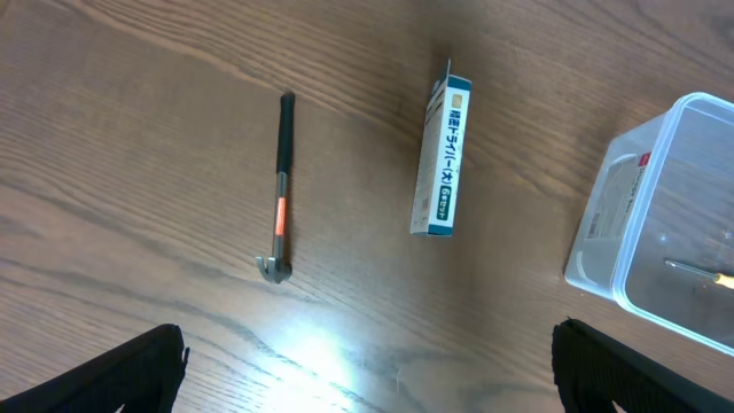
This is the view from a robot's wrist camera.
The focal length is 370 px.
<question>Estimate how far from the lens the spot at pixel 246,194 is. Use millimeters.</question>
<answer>It's roughly 374mm from the lens.</answer>
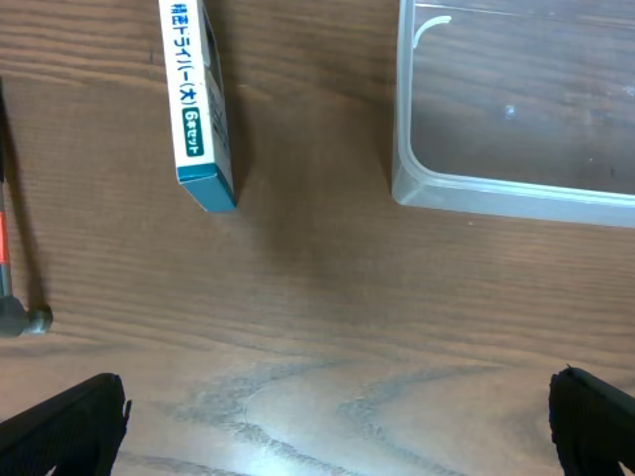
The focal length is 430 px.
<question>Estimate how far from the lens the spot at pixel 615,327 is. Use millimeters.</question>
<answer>It's roughly 290mm from the lens.</answer>
